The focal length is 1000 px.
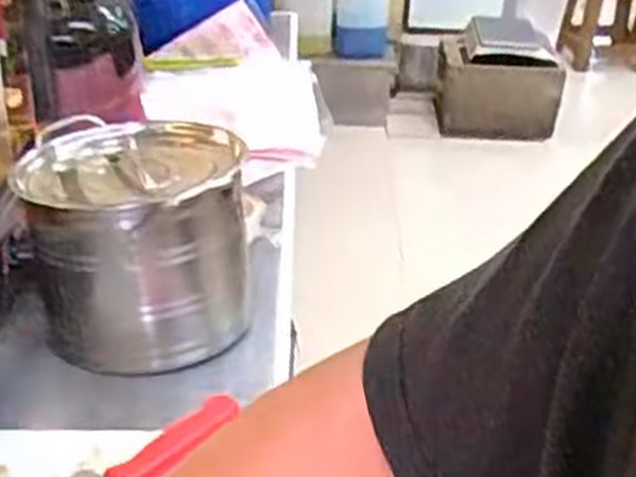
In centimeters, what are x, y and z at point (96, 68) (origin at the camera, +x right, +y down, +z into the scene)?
(-28.4, -21.8, 130.0)

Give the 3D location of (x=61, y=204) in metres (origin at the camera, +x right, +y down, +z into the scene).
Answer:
(-0.236, -0.031, 0.933)

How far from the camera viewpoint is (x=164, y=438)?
0.84m

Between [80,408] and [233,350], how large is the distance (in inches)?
6.12

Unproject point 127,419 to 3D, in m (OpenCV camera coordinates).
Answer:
(-0.174, 0.166, 0.917)

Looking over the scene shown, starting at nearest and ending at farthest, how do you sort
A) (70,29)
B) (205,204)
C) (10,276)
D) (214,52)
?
(205,204)
(10,276)
(70,29)
(214,52)

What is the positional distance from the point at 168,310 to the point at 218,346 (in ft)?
0.25

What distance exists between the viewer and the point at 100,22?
131.3 cm

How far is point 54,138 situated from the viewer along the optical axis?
3.396 ft

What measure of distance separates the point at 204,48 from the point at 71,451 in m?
1.08

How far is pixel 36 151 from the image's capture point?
1.00m

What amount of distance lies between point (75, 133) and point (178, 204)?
211mm

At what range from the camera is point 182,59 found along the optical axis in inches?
70.79

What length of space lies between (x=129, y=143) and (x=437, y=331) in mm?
731

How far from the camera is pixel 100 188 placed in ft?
3.19

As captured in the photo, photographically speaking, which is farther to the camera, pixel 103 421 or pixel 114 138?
pixel 114 138

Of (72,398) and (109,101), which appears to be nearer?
(72,398)

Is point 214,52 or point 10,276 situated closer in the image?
point 10,276

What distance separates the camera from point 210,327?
0.99 m

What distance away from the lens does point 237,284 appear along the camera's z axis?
40.07 inches

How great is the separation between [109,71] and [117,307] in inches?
18.53

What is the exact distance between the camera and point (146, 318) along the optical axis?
93.6cm

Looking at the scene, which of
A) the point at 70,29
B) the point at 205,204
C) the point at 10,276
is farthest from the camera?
the point at 70,29
